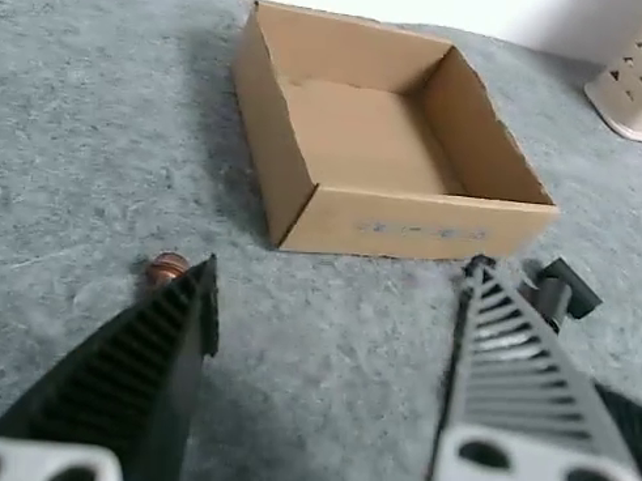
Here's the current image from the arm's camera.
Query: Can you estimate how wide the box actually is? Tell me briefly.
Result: The box: about 6.5 in.
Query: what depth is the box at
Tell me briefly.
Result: It's roughly 11.8 in from the lens.
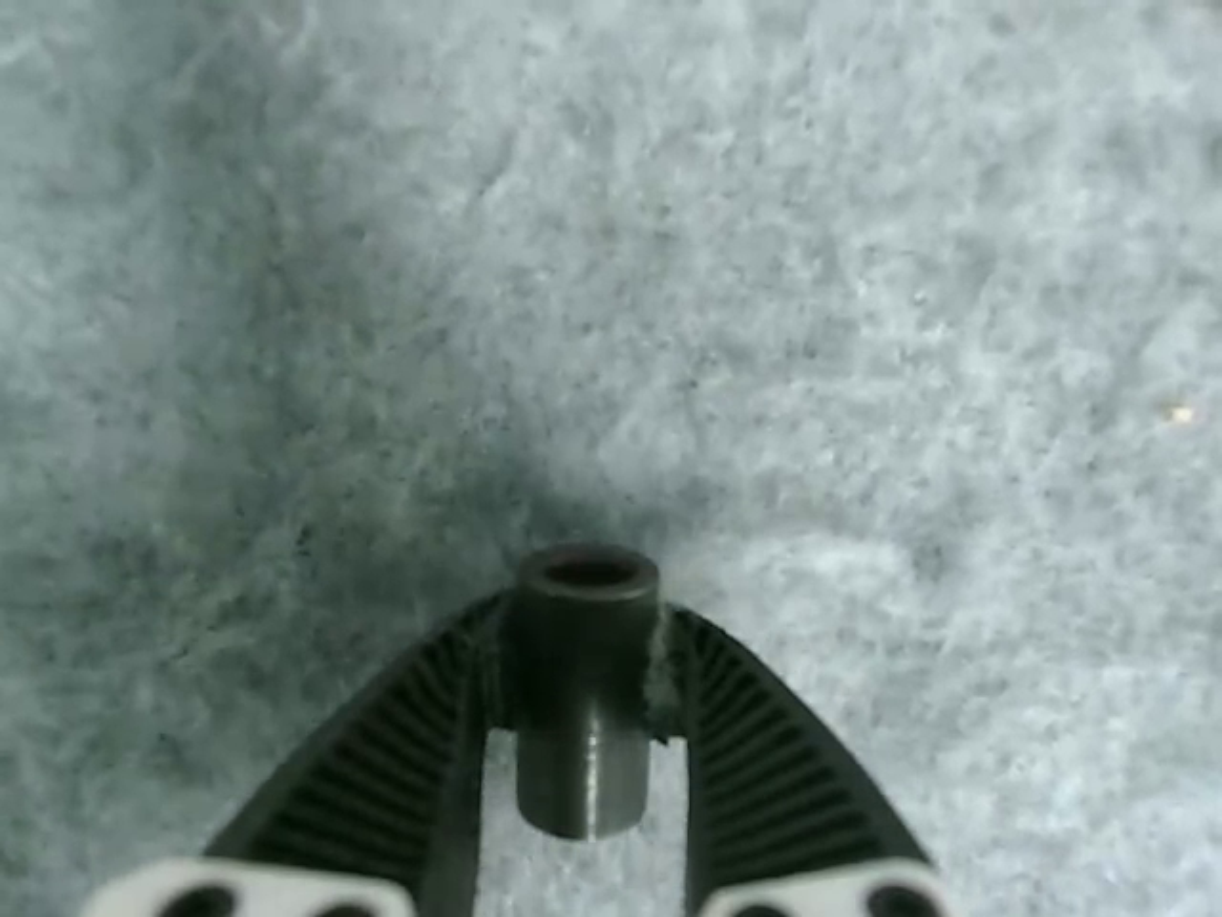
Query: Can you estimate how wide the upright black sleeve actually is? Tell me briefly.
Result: The upright black sleeve: about 0.9 in.
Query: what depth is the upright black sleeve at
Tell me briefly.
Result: It's roughly 4.1 in from the lens.
